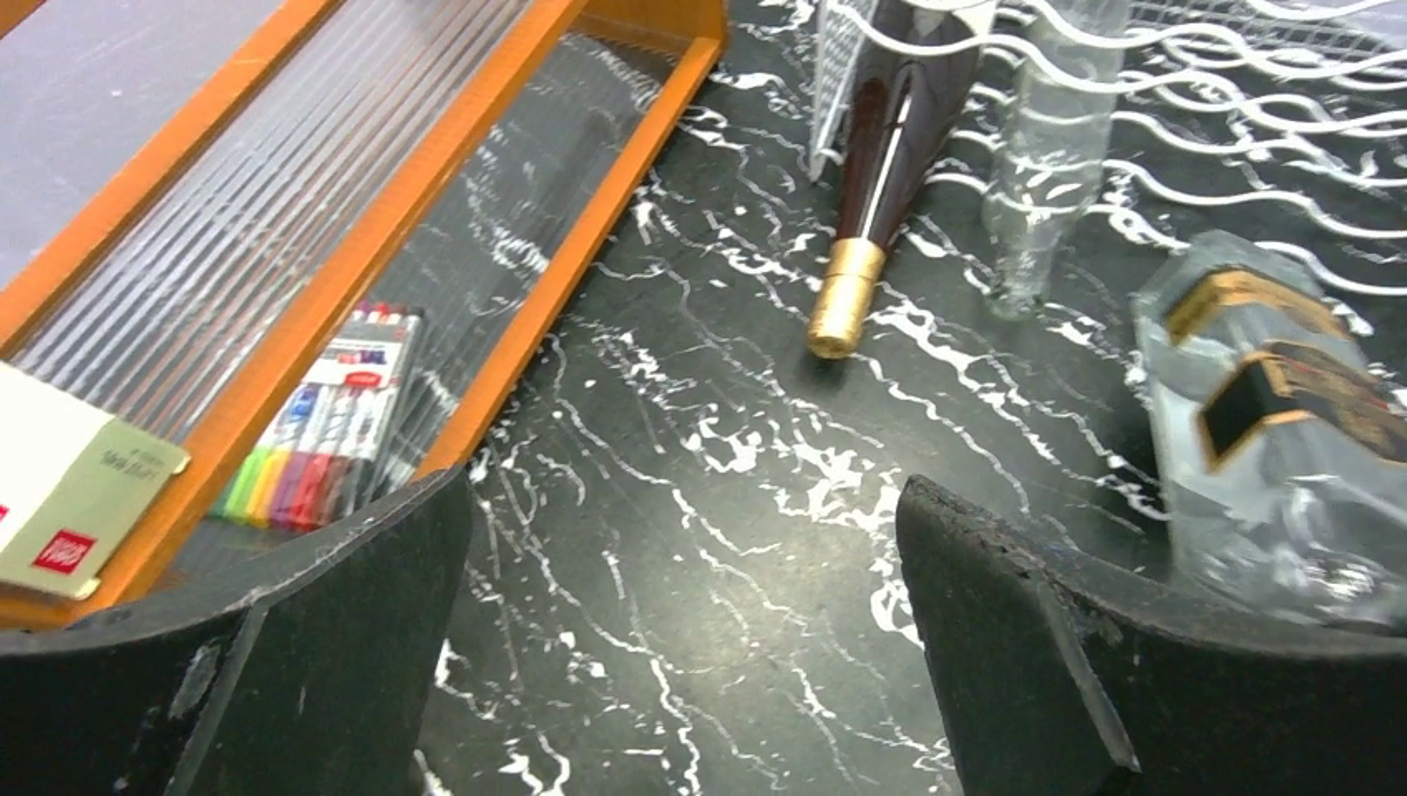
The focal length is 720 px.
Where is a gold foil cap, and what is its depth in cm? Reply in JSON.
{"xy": [856, 257], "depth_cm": 39.2}
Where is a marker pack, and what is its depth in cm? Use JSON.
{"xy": [301, 485], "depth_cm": 38.0}
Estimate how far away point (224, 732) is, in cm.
7.2
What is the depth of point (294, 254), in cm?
29.3
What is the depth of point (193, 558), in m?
0.367
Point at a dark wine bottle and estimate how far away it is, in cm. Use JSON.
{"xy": [911, 90], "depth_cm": 41.6}
